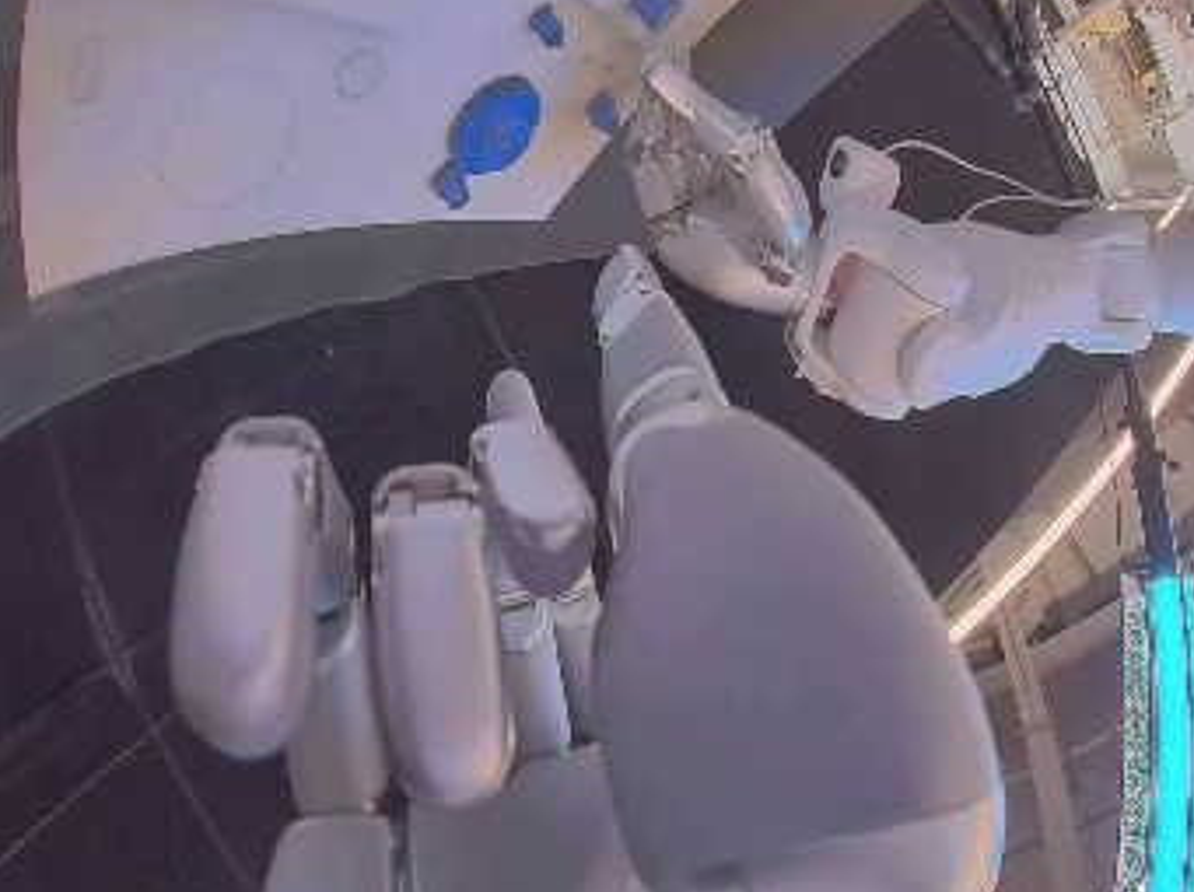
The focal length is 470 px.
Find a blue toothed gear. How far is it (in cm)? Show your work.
Pixel: (495, 127)
Edge pixels: (456, 166), (533, 89)
Apparent size = √((533 − 456)² + (166 − 89)²) = 109 px
True size ≈ 5.9 cm
Distance = focal length × true size ÷ apparent size = 470 × 5.9 ÷ 109 = 25.4 cm
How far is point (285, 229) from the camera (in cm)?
19.7
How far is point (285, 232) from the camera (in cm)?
19.9
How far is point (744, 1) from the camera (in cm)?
30.7
